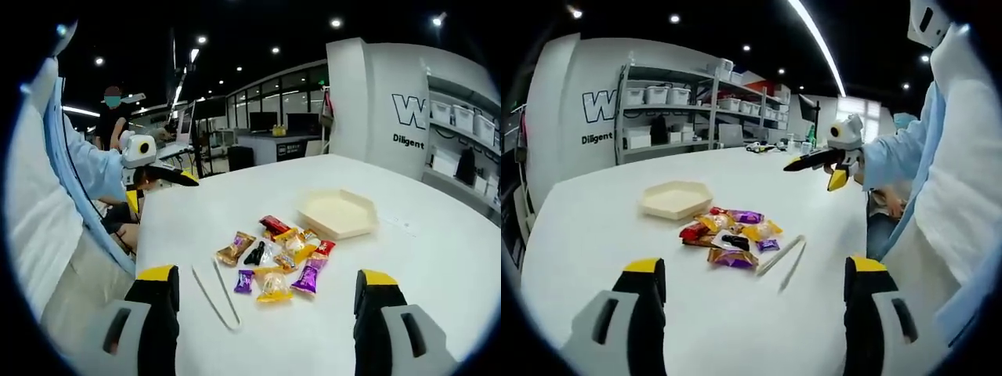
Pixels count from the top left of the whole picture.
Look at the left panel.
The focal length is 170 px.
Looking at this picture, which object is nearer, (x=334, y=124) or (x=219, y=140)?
(x=334, y=124)

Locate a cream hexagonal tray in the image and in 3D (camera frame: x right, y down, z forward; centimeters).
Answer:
[339, 213], at (21.3, 4.4, 40.4)

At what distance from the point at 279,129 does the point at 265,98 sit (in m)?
3.000

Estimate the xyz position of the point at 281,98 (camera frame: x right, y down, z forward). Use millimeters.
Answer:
(616, -2721, 4052)

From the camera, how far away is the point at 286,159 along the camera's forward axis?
7.986ft

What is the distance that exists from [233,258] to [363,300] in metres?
0.240

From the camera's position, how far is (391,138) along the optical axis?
1.809 meters

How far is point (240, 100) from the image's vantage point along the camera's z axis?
548.0cm

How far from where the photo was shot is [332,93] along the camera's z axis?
84.96 inches

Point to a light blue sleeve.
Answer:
[86, 168]

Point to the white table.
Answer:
(439, 258)

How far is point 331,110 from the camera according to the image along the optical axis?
2254 millimetres

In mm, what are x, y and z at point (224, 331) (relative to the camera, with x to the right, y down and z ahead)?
(-45, 178, 160)

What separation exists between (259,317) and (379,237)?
31.3 cm

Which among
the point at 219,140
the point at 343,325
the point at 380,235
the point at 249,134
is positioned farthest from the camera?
the point at 219,140

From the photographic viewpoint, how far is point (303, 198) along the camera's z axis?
1.636 ft

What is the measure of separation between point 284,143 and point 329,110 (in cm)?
100.2

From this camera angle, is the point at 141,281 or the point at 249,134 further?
the point at 249,134

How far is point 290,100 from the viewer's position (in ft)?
12.496

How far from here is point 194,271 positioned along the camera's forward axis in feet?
0.846
